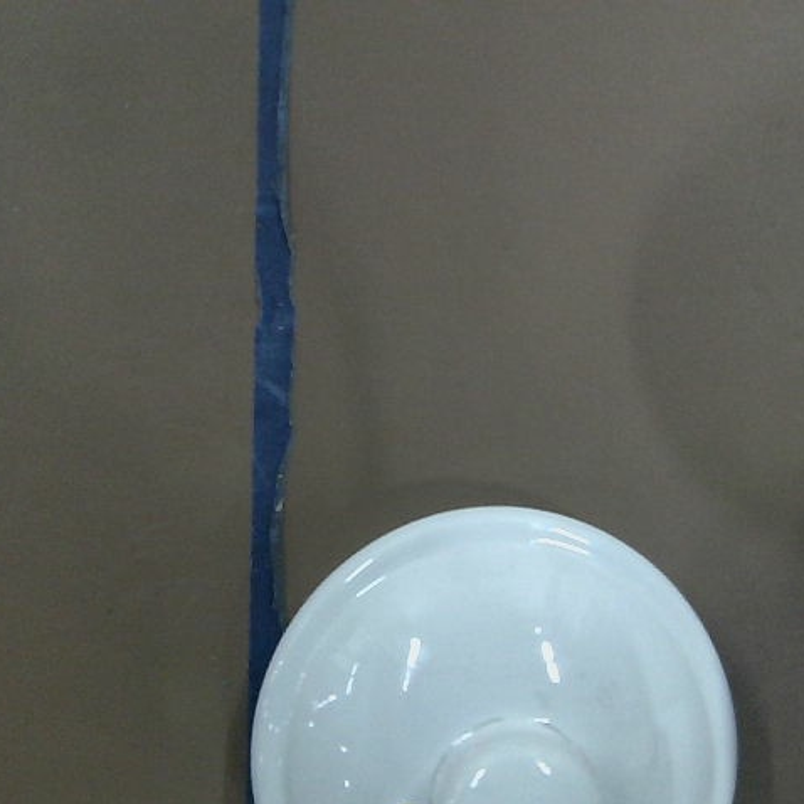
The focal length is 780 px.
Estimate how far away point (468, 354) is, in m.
0.19
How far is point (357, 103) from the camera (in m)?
0.19
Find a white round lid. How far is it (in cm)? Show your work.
Pixel: (495, 656)
Edge pixels: (275, 657), (717, 657)
Size in pixels = 717 − 275 = 442 px
Real size ≈ 9.6 cm
Distance = focal length × real size ÷ size in pixels = 780 × 9.6 ÷ 442 = 16.9 cm
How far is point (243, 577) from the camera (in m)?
0.19
